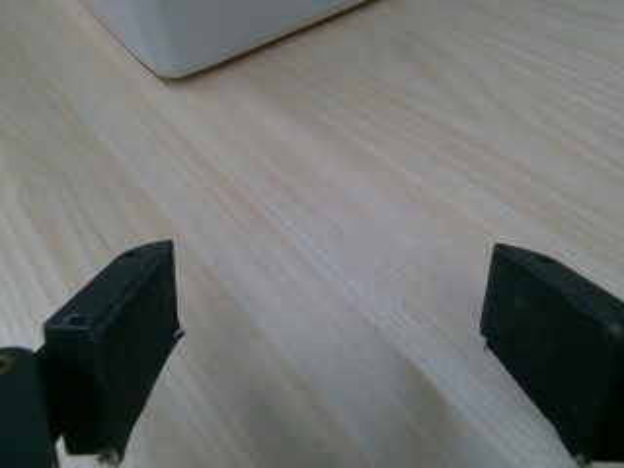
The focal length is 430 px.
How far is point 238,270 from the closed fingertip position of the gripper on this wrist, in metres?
0.04

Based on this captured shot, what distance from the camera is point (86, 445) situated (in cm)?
6.5

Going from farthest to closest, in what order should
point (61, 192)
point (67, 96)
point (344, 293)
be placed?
1. point (67, 96)
2. point (61, 192)
3. point (344, 293)

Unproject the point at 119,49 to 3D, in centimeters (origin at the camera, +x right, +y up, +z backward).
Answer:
(-10.0, 9.5, -21.3)

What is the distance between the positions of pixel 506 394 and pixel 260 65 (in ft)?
0.57

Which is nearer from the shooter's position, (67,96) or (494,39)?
(67,96)

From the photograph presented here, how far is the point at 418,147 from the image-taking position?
178 mm

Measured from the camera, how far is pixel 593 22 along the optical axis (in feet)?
0.77

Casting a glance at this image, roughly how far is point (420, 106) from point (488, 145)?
3.5cm

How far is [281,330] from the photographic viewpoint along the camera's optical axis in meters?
0.13

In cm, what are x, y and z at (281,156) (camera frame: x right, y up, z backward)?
(-1.3, 3.1, -17.3)

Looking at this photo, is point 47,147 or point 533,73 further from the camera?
point 533,73

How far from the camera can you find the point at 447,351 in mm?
128

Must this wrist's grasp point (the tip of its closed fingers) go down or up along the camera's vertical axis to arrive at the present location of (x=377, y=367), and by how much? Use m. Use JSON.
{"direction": "down", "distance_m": 0.033}

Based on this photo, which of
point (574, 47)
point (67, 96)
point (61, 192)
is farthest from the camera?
point (574, 47)

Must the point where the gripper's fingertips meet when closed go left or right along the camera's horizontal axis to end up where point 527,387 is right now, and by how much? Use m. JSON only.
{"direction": "right", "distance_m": 0.040}

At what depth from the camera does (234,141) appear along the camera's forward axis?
0.18 m

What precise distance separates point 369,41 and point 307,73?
4.2 cm

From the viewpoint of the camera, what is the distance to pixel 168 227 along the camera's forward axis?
15.2cm

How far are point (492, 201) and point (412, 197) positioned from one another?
0.097 ft

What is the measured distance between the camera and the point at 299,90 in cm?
19.8

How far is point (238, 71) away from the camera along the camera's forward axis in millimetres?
205

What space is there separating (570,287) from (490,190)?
0.10 meters

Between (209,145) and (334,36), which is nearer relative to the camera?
(209,145)

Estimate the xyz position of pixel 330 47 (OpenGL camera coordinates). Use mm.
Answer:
(9, 95, -217)

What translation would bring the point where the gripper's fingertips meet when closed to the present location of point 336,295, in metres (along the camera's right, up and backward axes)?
(0.005, -0.013, -0.026)

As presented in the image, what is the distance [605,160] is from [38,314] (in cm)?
21.8
